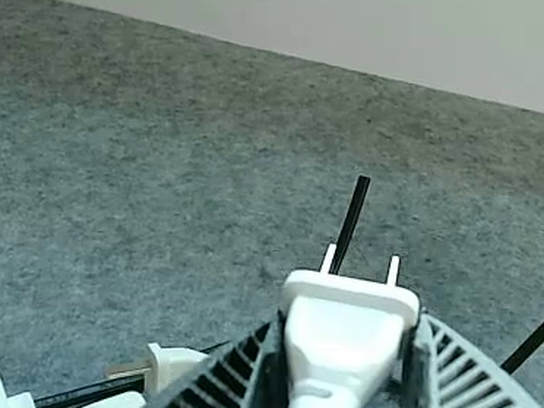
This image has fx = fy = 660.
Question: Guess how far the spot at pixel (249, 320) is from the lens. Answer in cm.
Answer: I'd estimate 27.4 centimeters.

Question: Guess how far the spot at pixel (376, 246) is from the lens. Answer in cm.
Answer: I'd estimate 32.0 centimeters.

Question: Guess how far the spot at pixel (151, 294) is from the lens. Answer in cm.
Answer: I'd estimate 27.9 centimeters.

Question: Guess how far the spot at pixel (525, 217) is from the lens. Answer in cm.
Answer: I'd estimate 35.6 centimeters.

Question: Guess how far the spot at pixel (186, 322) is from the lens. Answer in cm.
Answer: I'd estimate 26.9 centimeters.

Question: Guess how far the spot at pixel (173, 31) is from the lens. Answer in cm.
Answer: I'd estimate 47.2 centimeters.

